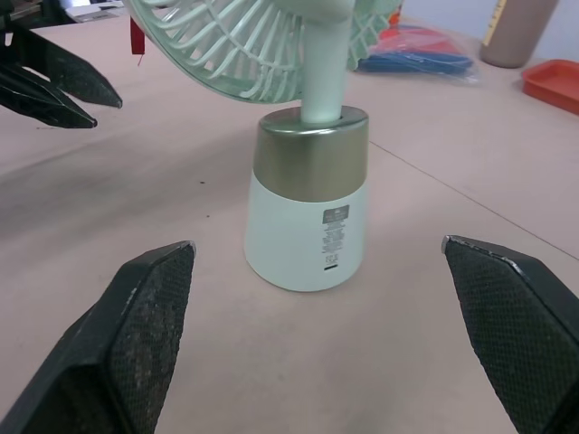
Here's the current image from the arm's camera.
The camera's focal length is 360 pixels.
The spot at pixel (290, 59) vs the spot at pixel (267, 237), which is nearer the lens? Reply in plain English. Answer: The spot at pixel (290, 59).
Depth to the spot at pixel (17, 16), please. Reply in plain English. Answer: 21.9cm, roughly.
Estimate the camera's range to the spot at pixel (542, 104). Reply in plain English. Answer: Close to 41.7cm.
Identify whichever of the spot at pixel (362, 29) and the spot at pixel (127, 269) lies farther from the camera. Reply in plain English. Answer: My answer is the spot at pixel (362, 29).
